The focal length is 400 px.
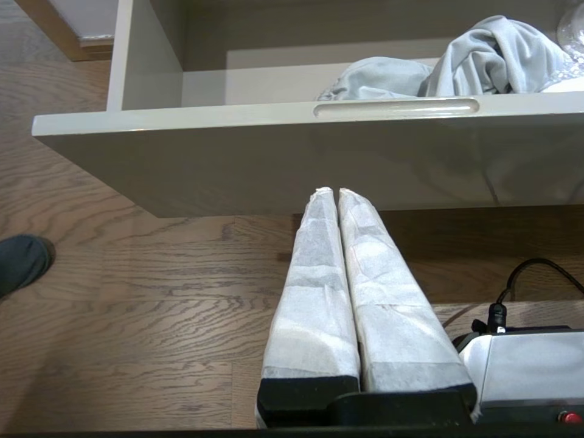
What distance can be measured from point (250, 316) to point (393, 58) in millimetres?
578

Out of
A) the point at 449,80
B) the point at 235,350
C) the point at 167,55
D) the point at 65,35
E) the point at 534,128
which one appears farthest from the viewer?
the point at 65,35

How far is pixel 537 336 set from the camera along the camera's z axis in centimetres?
57.1

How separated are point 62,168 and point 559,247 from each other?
46.44 inches

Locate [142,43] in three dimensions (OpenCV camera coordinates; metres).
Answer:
(-0.161, -0.189, 0.432)

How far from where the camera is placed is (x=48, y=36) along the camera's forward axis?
3.671 feet

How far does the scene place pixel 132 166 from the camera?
370 mm

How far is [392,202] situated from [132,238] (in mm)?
680

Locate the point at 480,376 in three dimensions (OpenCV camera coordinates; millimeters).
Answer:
(274, 229, 565)

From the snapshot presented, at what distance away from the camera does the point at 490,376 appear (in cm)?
56.6

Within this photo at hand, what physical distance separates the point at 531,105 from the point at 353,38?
0.33 metres

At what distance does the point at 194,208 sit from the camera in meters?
0.47

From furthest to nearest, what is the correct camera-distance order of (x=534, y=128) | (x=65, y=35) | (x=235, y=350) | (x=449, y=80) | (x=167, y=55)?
(x=65, y=35)
(x=235, y=350)
(x=167, y=55)
(x=449, y=80)
(x=534, y=128)

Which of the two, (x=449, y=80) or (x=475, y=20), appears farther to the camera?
(x=475, y=20)

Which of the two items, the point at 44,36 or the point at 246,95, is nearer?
the point at 246,95

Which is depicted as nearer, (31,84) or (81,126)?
(81,126)

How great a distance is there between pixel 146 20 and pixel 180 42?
123 millimetres

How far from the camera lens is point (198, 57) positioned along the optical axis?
0.58 meters

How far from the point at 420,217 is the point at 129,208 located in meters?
0.67

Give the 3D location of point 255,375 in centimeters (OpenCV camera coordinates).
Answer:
(-7.4, 31.7, 80.0)

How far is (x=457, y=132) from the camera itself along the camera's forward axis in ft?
1.04

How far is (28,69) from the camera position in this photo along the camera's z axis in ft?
3.58

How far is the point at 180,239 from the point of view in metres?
0.92
